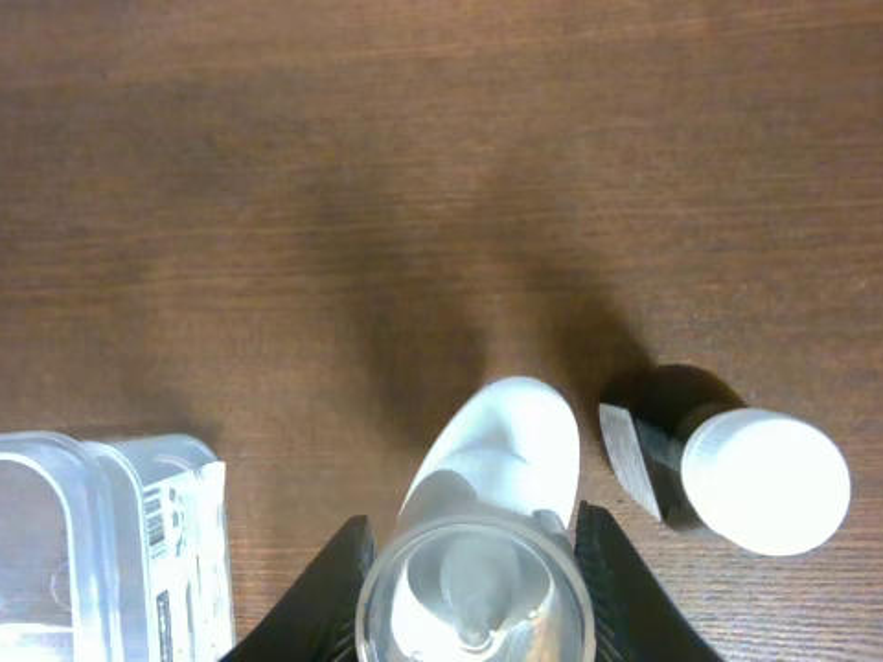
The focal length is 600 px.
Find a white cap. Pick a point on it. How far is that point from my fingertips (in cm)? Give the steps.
Where the fingertips would meet: pixel (446, 548), depth: about 9.5 cm
White cap: pixel (766, 471), depth: about 12.6 cm
Ahead = object depth - fingertip depth = 12.6 - 9.5 = 3.1 cm
Right of the fingertips: about 6.8 cm
Down from the fingertips: about -0.4 cm
Total distance = sqrt(ahead^2 + right^2 + down^2) = sqrt(3.1^2 + 6.8^2 + (-0.4)^2) = 7.5 cm
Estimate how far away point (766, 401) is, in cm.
23.5
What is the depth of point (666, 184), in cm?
24.3
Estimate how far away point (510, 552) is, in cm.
8.7
